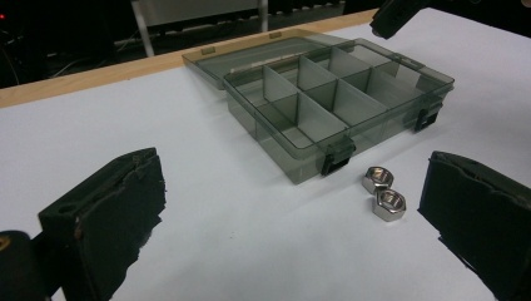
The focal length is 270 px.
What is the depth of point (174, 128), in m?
0.279
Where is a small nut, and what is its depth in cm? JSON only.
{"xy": [378, 178], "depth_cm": 21.5}
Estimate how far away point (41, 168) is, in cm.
23.9
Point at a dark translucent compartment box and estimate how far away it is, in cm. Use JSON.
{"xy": [328, 98], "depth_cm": 27.9}
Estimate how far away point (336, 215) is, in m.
0.205
